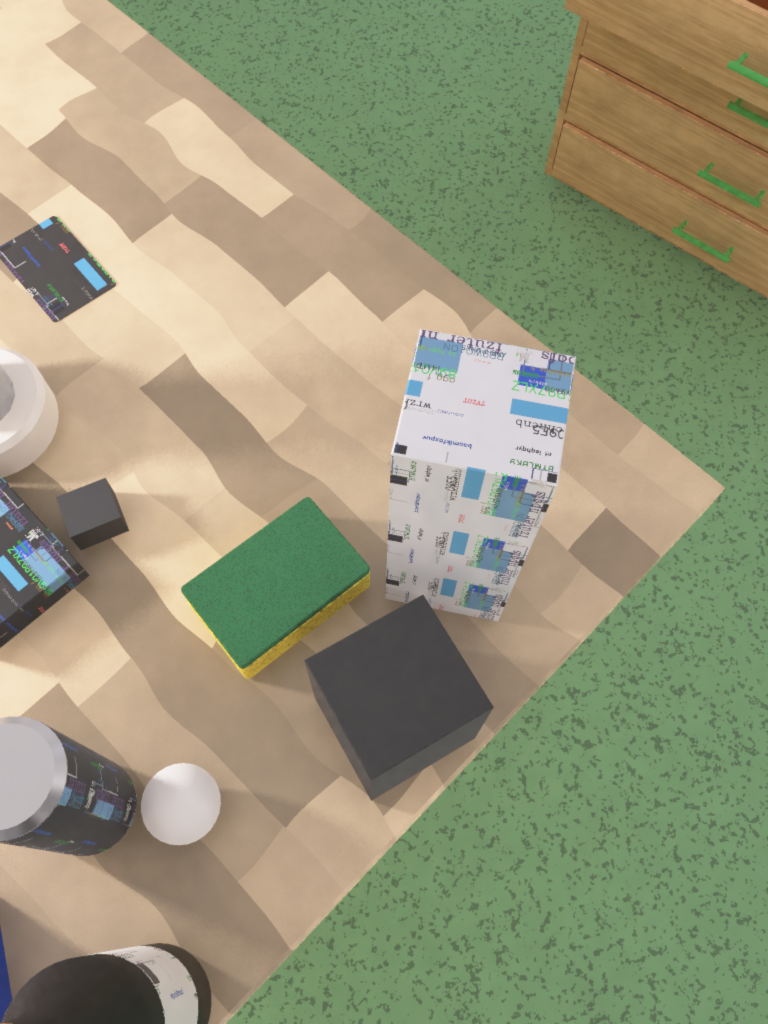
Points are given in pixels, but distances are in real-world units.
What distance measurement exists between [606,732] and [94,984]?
116.1cm

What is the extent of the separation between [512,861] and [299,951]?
33.2 centimetres

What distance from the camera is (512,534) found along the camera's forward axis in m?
0.430

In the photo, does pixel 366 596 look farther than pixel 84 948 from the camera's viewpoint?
Yes

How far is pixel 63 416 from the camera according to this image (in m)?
0.611

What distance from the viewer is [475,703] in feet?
1.448

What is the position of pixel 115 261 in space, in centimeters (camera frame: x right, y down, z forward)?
(-20.1, -18.7, 66.5)

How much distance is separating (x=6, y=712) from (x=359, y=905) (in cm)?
90.0

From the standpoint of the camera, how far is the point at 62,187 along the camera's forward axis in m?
0.693

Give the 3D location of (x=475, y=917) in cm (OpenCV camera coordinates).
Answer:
(13.2, 58.4, 128.0)

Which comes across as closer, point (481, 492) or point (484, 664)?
point (481, 492)

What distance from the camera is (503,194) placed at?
1.829 meters

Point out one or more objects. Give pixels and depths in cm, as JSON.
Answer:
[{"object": "ball", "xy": [180, 804], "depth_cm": 46.9}, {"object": "card", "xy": [55, 268], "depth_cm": 66.0}]

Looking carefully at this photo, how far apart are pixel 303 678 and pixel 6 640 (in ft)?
0.601

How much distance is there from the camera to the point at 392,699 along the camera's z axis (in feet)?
1.449

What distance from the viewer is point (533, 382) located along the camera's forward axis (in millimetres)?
395

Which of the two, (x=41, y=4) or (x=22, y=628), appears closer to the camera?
(x=22, y=628)

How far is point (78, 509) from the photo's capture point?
0.558m
